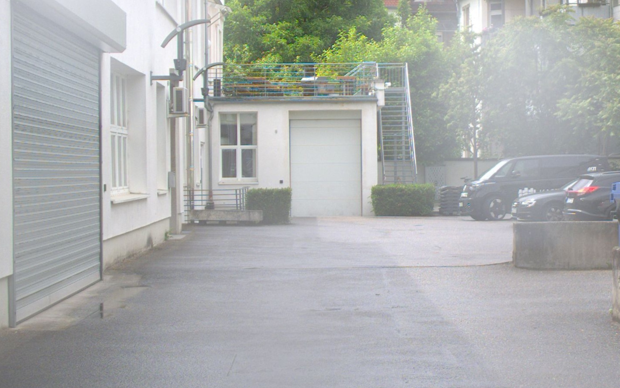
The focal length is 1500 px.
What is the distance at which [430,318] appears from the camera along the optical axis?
1579 cm

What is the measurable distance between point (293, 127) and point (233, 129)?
209 cm

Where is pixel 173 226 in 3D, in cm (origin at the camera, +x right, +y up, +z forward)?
(-267, -64, 2933)

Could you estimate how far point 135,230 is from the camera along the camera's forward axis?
2316 cm

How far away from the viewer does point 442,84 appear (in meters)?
61.6

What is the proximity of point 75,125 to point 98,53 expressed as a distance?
7.01ft

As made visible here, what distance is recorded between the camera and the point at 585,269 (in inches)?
841

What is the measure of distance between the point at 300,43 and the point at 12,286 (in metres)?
63.5

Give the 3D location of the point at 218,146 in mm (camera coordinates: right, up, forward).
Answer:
(-3072, 1574, 50165)

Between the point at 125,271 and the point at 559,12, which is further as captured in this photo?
the point at 559,12

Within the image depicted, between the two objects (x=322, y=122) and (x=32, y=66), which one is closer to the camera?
(x=32, y=66)

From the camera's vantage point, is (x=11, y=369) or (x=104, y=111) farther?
(x=104, y=111)

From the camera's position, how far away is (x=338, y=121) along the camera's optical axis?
51.0 meters

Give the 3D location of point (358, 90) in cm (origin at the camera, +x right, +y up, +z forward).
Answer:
(192, 409, 5924)

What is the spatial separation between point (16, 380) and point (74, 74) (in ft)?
21.8

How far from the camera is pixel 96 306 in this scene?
17.7 metres

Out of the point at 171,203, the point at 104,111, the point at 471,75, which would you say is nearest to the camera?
the point at 104,111

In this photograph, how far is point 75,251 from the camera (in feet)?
58.3

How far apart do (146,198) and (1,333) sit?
11.5m

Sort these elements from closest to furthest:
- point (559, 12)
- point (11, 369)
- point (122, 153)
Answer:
point (11, 369), point (122, 153), point (559, 12)

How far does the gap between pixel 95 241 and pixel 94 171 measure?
92cm

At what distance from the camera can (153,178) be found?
26795 mm

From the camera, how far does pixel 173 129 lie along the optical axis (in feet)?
99.2
